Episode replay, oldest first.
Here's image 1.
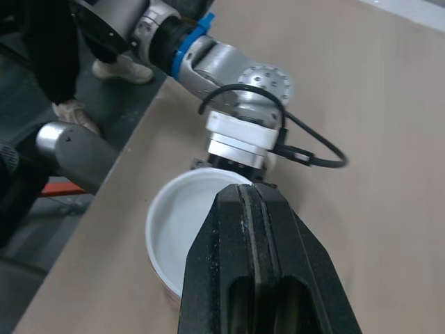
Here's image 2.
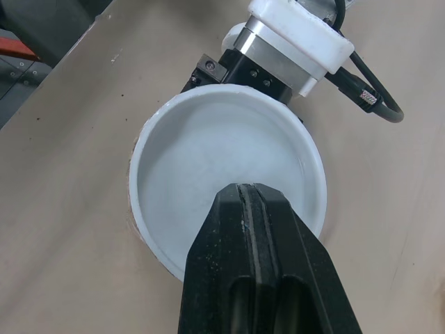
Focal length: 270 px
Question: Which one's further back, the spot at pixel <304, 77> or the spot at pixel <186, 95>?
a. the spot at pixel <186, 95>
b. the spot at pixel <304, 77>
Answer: b

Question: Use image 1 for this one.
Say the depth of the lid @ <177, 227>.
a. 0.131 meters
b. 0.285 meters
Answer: a

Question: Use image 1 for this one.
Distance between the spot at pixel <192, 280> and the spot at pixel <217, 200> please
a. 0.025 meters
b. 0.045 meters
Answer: a

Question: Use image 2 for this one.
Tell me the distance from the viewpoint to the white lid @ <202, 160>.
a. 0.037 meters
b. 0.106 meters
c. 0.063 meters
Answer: b

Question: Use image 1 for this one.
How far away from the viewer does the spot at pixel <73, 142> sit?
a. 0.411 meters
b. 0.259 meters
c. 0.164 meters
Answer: a

